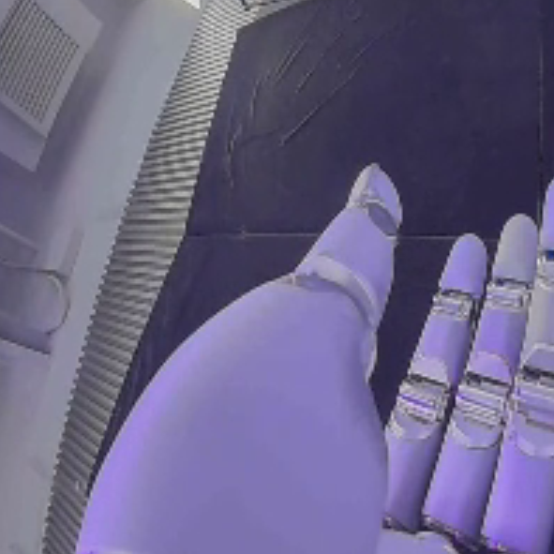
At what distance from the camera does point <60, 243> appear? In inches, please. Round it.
About 73 inches.
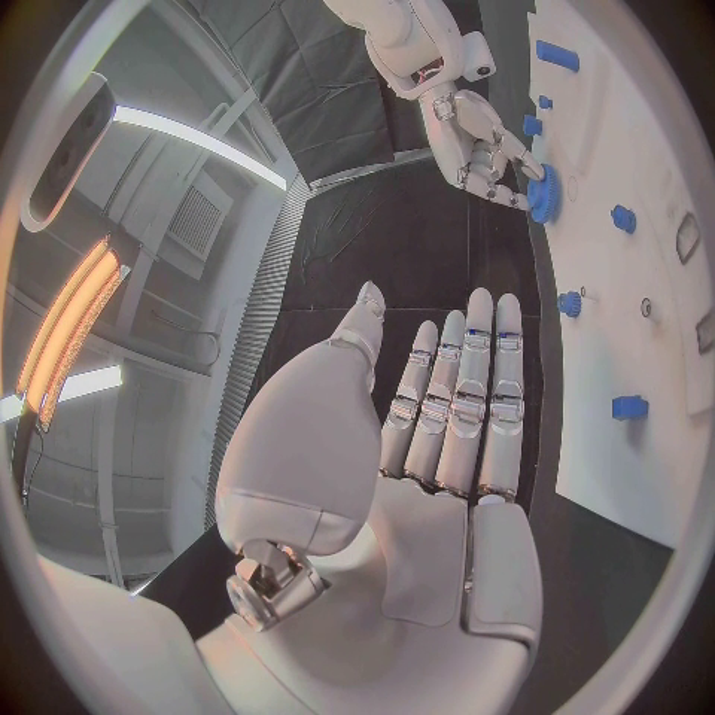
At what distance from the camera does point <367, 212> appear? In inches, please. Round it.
About 40 inches.
